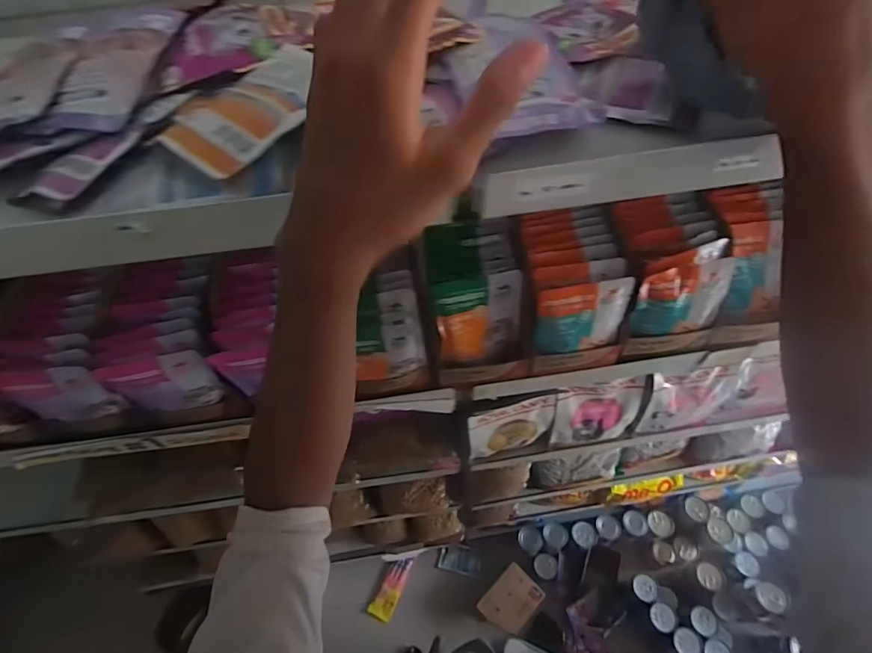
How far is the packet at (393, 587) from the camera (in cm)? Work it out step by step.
Endpoints: (409, 558), (377, 620)
Real size ≈ 23.2 cm
Size in the image = √((409 - 377)² + (620 - 558)²) = 70 px
Focal length ≈ 450 px
Distance = focal length × real size / size in the image = 450 × 23.2 / 70 = 149.1 cm
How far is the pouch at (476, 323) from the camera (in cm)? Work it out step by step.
Endpoints: (475, 273), (475, 364)
Real size ≈ 9.6 cm
Size in the image = 364 - 273 = 91 px
Distance = focal length × real size / size in the image = 450 × 9.6 / 91 = 47.5 cm
